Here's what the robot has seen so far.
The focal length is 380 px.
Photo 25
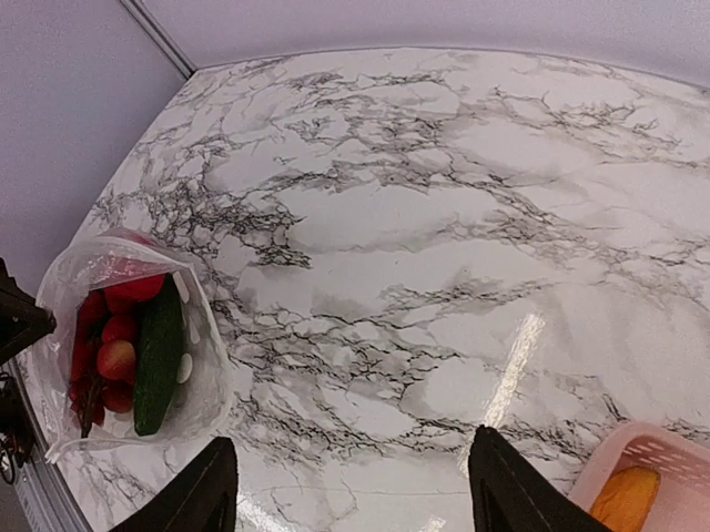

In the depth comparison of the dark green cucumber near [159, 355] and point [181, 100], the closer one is the dark green cucumber near [159, 355].
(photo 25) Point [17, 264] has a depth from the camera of 56.8 cm.
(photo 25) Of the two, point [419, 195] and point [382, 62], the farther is point [382, 62].
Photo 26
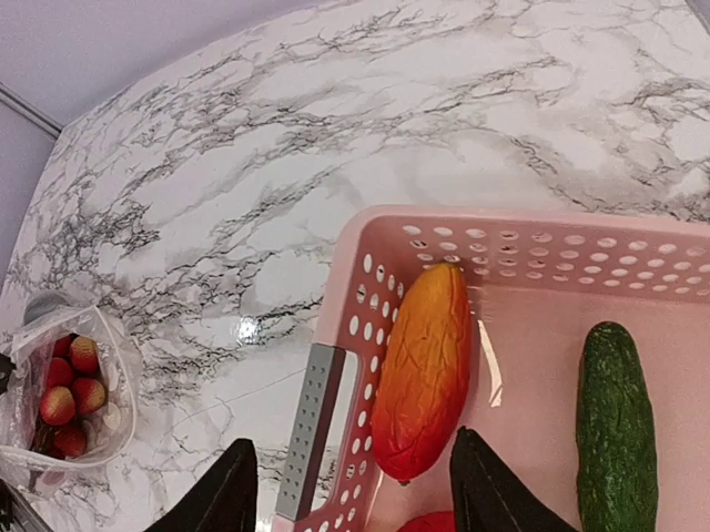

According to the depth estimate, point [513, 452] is 17.9 cm from the camera.
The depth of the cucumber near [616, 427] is 13.3 cm.
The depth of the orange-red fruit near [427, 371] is 16.9 cm.
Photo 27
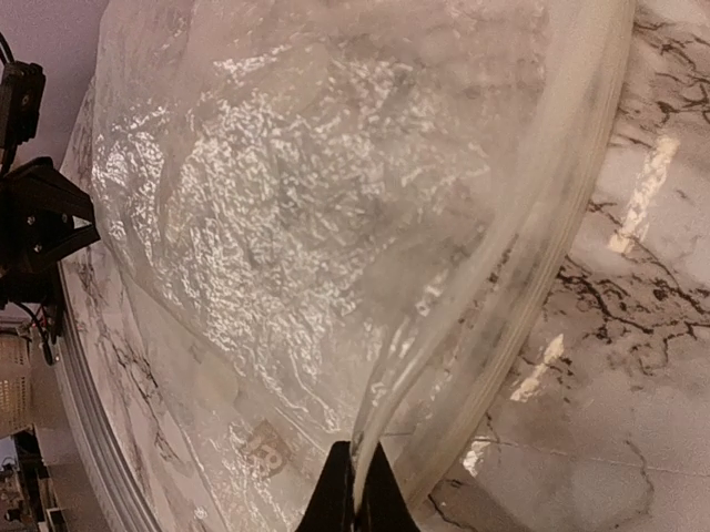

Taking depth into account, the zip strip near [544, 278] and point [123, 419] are 27.7 cm apart.
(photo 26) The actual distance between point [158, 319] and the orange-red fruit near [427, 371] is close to 26.0 cm.
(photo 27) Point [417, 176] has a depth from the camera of 10.6 cm.
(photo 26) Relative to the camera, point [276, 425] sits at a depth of 24.3 cm.
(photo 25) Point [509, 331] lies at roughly 24.3 cm from the camera.
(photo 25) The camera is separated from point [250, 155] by 45.7 cm.
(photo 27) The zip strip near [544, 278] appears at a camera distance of 8.3 cm.
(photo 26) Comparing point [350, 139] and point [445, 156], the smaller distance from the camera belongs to point [445, 156].
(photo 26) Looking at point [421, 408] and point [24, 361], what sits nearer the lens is point [421, 408].
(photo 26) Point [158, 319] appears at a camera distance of 32.2 cm.
